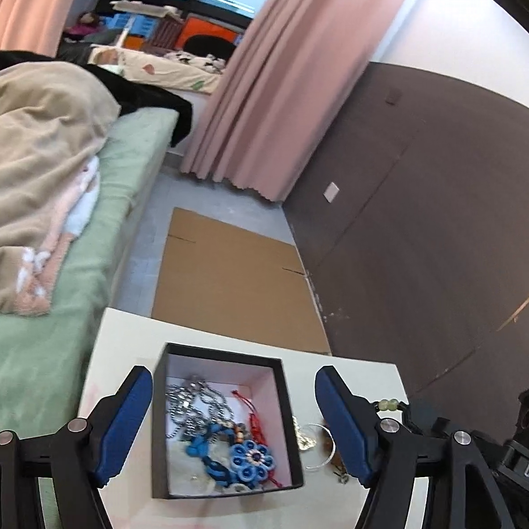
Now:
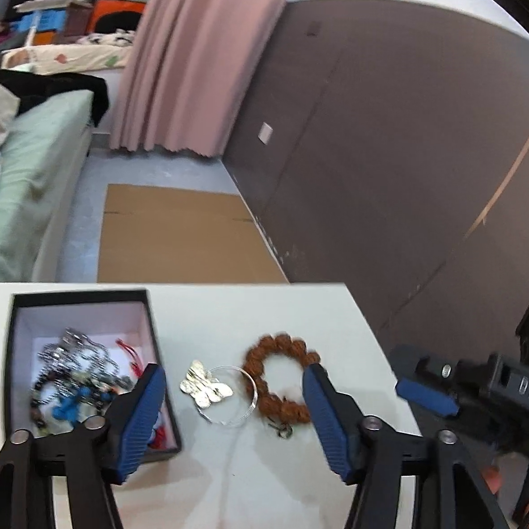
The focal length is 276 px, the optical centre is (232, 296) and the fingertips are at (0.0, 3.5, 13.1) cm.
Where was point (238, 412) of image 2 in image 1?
[316, 460]
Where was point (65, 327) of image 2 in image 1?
[192, 373]
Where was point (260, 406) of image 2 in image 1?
[333, 458]
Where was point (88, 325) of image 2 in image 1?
[212, 374]
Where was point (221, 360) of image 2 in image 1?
[306, 417]
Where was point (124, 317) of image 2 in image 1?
[247, 374]
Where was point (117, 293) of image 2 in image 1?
[255, 358]
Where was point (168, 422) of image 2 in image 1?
[287, 467]
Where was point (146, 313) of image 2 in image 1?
[274, 378]
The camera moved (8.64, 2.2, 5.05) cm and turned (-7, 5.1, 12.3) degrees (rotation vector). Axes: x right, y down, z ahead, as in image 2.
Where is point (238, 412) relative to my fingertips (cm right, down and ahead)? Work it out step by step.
Same point in image 1: (316, 460)
Lens distortion: too large to triangulate
Depth ≈ 20.5 cm
Right of the camera ≈ 0.5 cm
Down from the camera ≈ 9.2 cm
Offset = (right, down, depth) − fingertips = (0.5, 9.2, 20.5) − (0.0, 3.5, 13.1) = (0.5, 5.7, 7.4) cm
If I closed now, would that point be between the fingertips? no
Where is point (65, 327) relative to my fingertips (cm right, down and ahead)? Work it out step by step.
Same point in image 1: (192, 373)
Lens distortion: too large to triangulate
Depth ≈ 18.3 cm
Right of the camera ≈ -12.7 cm
Down from the camera ≈ 2.4 cm
Offset = (right, down, depth) − fingertips = (-12.7, 2.4, 18.3) − (0.0, 3.5, 13.1) = (-12.7, -1.1, 5.2) cm
If I closed now, would that point be between the fingertips? no
